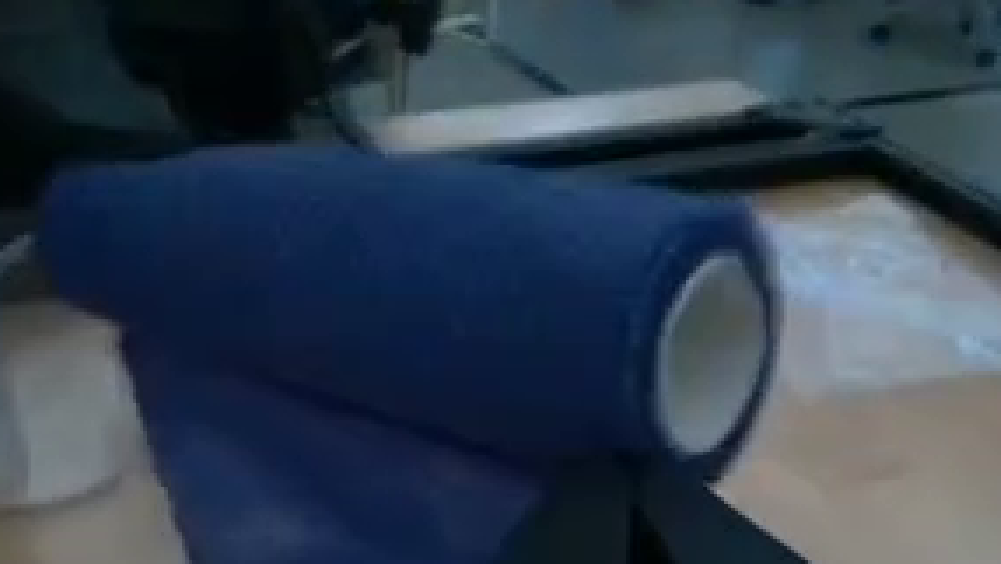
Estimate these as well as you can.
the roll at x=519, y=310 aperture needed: 0.030 m.
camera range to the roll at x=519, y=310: 0.110 m.
